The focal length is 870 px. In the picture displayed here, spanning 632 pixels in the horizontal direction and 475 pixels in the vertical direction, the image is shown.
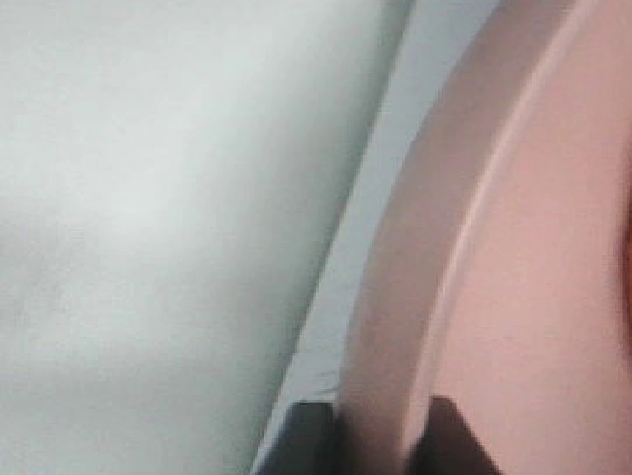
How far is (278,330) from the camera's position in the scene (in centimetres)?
21.4

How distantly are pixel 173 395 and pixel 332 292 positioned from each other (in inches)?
1.75

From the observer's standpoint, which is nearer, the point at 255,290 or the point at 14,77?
the point at 14,77

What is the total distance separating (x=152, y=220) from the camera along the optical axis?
19.1cm

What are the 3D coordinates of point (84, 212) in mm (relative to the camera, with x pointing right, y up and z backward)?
(-47, 5, -183)

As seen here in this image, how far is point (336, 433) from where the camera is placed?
113mm

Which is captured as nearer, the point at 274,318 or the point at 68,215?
the point at 68,215

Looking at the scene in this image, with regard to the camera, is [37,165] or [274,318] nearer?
[37,165]

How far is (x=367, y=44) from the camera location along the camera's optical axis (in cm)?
21.0

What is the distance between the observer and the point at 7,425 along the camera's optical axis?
0.184 m

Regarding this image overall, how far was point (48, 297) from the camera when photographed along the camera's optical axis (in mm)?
182

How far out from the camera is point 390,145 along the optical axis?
0.620 ft

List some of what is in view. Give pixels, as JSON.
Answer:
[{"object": "round pink plate", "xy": [503, 357]}]

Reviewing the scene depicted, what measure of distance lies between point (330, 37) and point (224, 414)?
0.093 metres

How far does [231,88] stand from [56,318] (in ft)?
0.202

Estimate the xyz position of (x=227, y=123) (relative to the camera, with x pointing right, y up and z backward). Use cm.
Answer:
(-2.0, 2.6, -19.5)

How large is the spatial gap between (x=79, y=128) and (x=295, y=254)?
0.060m

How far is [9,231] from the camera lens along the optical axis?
0.576 ft
